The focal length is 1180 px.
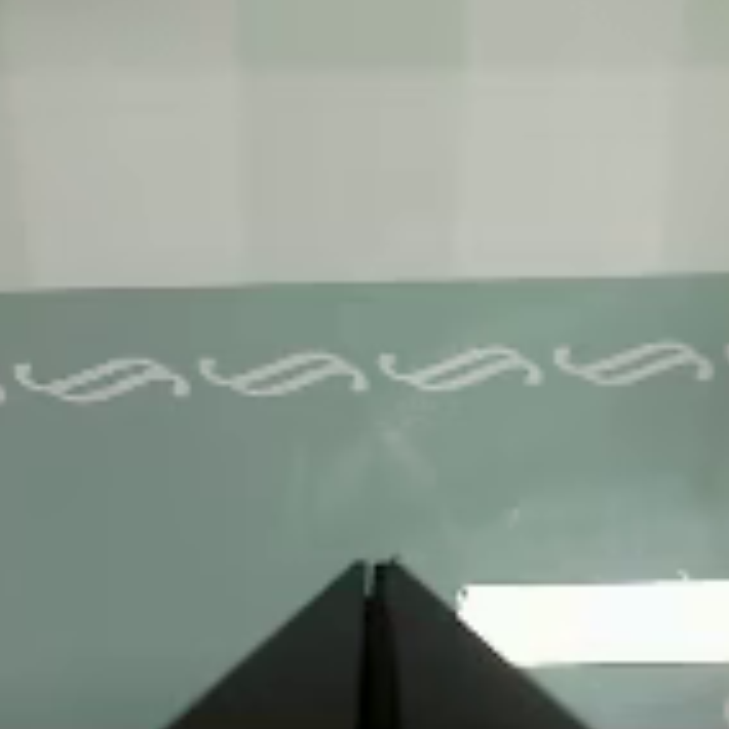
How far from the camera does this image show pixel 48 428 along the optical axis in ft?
0.846

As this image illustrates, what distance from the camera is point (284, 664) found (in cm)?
15.0

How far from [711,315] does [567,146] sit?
0.170 feet

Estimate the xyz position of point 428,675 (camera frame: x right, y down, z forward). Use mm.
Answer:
(8, 39, 148)

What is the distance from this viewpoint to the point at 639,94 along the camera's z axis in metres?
0.239

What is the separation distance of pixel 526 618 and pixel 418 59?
0.137 metres

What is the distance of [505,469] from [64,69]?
0.425 ft

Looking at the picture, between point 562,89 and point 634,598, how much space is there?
12.6 cm

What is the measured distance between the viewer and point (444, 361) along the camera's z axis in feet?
0.852

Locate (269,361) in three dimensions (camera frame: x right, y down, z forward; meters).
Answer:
(-0.021, -0.001, 0.256)

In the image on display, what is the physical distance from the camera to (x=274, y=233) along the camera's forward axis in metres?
0.245

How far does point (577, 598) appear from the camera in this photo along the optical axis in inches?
11.22

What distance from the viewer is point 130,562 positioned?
27.3cm

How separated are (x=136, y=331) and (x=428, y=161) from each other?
71 millimetres

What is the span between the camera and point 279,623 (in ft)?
0.927

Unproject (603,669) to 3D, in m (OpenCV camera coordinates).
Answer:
(0.060, 0.077, 0.295)

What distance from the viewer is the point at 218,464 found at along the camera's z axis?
26.5 centimetres

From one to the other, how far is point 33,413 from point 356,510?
76 millimetres
